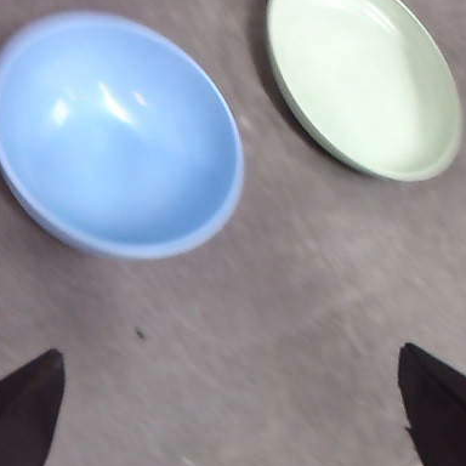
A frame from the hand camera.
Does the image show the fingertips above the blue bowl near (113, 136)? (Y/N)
N.
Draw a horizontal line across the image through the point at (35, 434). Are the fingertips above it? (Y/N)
Y.
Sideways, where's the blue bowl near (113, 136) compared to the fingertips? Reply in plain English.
Centering the tool tip on the blue bowl near (113, 136) calls for a sideways translation of 2.9 inches to the left.
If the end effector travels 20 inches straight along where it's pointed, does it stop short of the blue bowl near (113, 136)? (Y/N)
N
